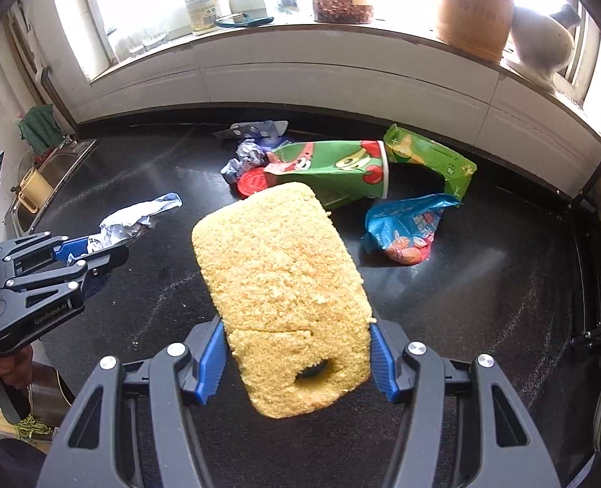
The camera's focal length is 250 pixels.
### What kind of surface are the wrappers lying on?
a black countertop

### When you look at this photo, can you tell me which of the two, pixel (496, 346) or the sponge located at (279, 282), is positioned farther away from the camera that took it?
pixel (496, 346)

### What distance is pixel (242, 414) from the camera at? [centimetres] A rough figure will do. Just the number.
18

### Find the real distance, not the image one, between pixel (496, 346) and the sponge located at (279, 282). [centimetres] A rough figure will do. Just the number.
24

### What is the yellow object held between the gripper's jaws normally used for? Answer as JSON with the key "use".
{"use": "cleaning or scrubbing"}

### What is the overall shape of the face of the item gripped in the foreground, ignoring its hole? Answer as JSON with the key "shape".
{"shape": "rounded rectangle"}

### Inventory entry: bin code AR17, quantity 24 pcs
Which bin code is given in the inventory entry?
AR17

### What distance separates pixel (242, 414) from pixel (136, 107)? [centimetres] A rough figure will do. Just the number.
65

